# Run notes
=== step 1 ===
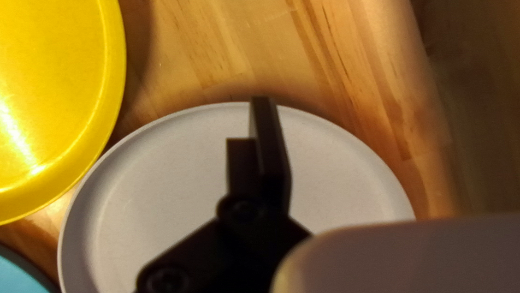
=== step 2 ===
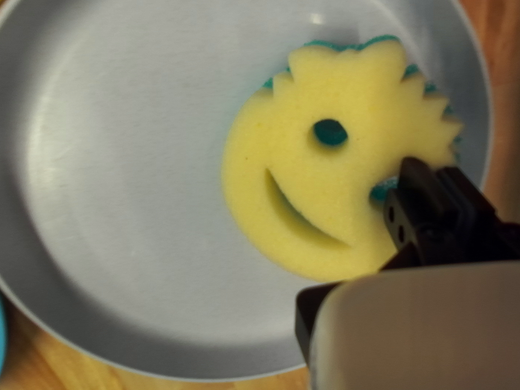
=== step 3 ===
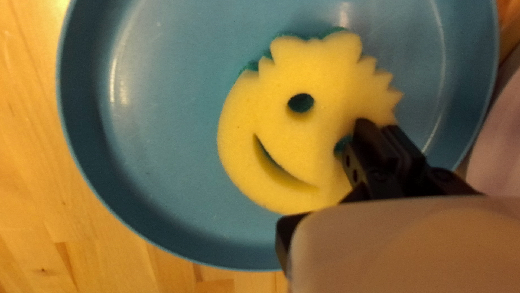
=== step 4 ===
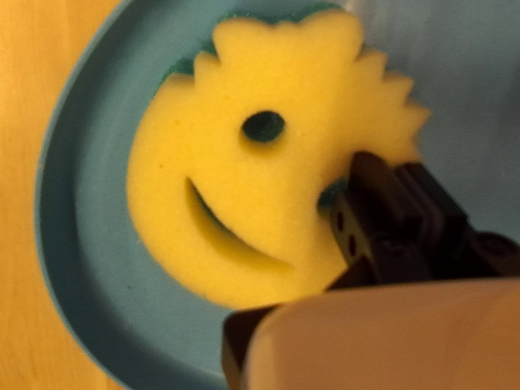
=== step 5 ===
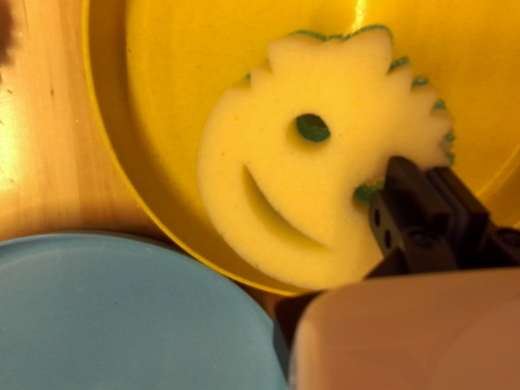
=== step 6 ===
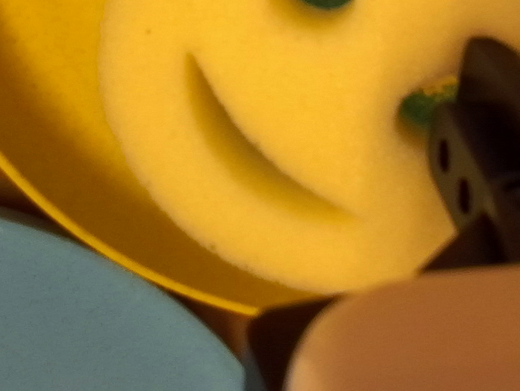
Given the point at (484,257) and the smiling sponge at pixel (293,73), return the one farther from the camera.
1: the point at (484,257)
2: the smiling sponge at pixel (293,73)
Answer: 2
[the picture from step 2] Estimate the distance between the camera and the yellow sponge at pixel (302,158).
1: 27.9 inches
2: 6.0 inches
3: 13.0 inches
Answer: 2
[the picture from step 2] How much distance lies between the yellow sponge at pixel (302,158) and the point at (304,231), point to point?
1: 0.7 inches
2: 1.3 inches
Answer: 2
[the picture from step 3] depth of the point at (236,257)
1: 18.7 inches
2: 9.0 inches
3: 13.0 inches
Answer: 2
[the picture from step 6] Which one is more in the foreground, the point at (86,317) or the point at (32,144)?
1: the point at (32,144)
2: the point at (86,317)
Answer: 1
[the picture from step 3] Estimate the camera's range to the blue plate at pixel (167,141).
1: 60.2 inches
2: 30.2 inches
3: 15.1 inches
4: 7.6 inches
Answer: 4
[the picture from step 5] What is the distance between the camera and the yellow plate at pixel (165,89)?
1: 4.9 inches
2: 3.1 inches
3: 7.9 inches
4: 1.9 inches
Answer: 3
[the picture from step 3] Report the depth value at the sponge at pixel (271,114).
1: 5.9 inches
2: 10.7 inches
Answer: 1
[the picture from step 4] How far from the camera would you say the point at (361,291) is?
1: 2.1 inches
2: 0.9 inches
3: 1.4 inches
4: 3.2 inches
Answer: 4
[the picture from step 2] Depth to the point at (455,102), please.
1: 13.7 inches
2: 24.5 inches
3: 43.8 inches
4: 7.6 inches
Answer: 4
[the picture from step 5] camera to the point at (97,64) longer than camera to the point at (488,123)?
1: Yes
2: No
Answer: 2
